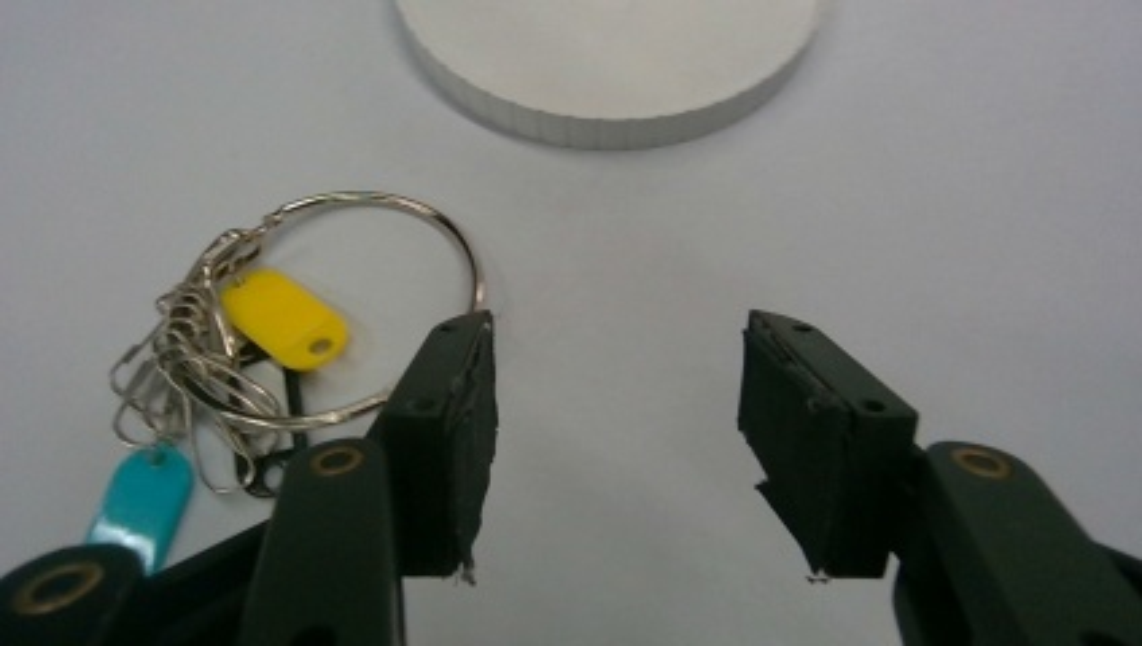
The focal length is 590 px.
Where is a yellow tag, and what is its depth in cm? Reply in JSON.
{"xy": [276, 313], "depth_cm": 17.8}
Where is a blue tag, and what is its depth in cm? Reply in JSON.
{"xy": [152, 480], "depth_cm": 16.3}
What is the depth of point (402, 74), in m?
0.221
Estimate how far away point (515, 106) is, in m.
0.200
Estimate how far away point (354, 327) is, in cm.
18.5
